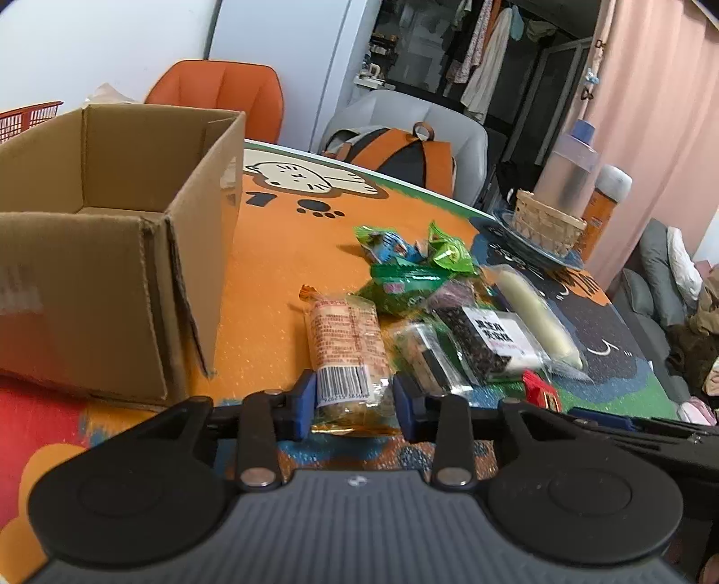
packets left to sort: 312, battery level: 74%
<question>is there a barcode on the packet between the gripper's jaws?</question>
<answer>yes, there's a barcode on the packet between the jaws.</answer>
<question>camera to point [466, 186] distance pls
(Unit: millimetres) Digits only.</question>
<answer>787</answer>
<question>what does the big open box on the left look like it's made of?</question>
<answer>brown cardboard</answer>
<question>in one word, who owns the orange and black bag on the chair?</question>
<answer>unknown</answer>
<question>How far do you reckon the orange-wrapped biscuit pack at pixel [346, 355] is from the cardboard box at pixel [113, 252], in millimetres? Digits only.</question>
<answer>113</answer>
<question>Depth comparison between the cardboard box at pixel [113, 252] and the orange-wrapped biscuit pack at pixel [346, 355]: which is farther?</question>
<answer>orange-wrapped biscuit pack</answer>
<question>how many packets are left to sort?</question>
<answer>there are 312 packets left to sort.</answer>
